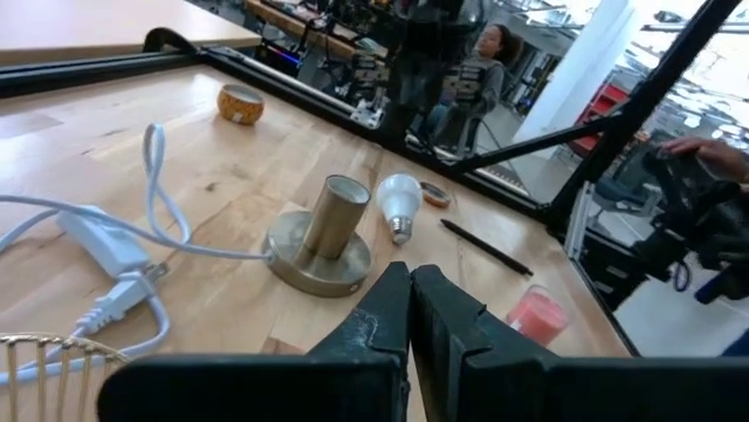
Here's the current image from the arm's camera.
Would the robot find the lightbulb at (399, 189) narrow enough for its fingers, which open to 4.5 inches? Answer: yes
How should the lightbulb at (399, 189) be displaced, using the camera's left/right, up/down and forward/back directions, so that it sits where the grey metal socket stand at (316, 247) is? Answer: 3.1 inches to the left, 2.3 inches down, 4.9 inches back
